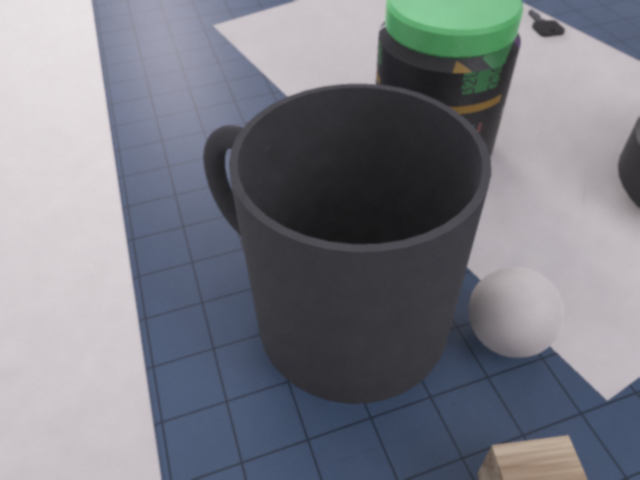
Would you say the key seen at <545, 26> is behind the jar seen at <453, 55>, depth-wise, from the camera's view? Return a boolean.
True
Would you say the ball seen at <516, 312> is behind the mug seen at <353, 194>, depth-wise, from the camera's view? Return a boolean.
False
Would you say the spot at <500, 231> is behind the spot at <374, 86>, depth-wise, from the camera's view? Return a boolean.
True
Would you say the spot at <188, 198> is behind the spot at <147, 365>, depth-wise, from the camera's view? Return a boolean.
True
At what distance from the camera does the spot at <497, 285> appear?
Around 234 mm.
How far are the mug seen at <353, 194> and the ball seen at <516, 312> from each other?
Around 93 mm.
